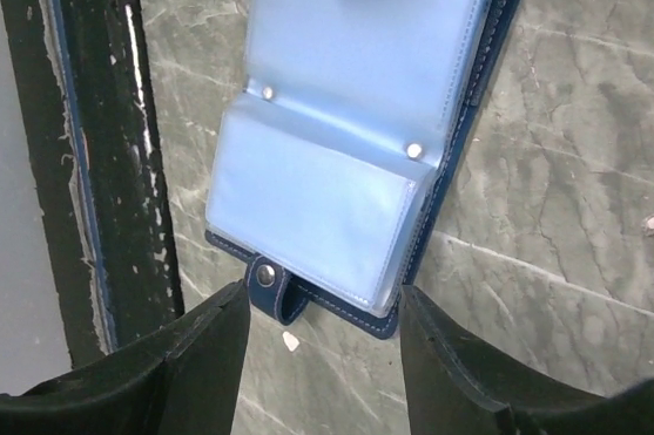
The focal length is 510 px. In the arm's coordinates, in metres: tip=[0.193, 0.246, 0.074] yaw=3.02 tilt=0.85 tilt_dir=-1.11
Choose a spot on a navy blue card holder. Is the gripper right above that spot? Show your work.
Navy blue card holder: at (377, 26)
Spot straight below the gripper: (390, 263)
Offset right in the picture: about -0.009 m
Offset up in the picture: about 0.084 m
Picture right, in the arm's axes = (cos(yaw), sin(yaw)) = (cos(3.02), sin(3.02)) = (-0.993, 0.121)
Picture up, in the arm's axes = (-sin(yaw), cos(yaw)) = (-0.121, -0.993)
Move = offset right * picture right + offset up * picture up = -0.009 * (-0.993, 0.121) + 0.084 * (-0.121, -0.993) = (-0.001, -0.085) m
Target = tip + move = (0.193, 0.246) + (-0.001, -0.085) = (0.192, 0.161) m
Length of the move = sqrt((-0.001)^2 + (-0.085)^2) = 0.085 m
Lined up (within 0.02 m)? 0.085 >= 0.02, so no
